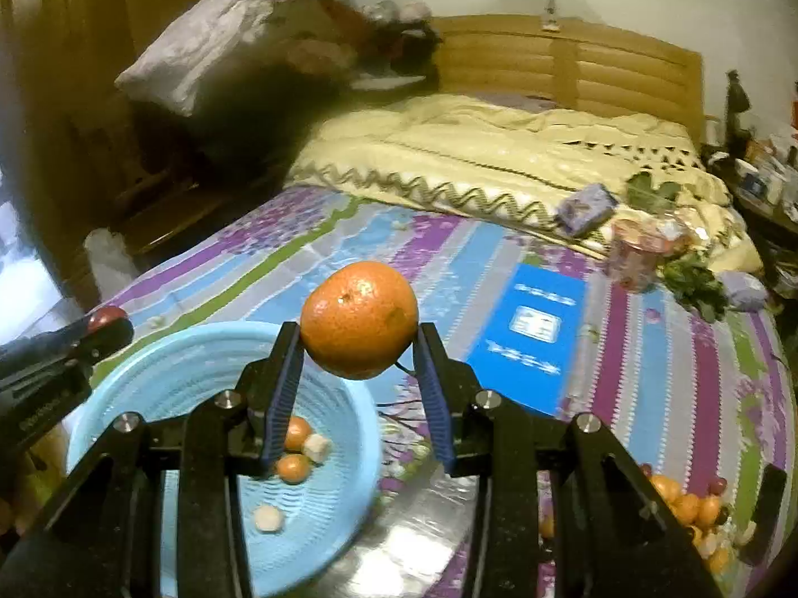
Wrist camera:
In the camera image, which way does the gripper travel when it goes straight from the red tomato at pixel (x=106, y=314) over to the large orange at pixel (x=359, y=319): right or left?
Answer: Right.
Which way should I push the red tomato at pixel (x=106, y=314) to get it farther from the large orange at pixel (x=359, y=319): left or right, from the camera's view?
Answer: Left.
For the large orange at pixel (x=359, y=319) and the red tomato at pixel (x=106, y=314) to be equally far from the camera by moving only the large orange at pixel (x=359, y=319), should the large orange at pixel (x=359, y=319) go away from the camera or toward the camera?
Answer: Away from the camera.
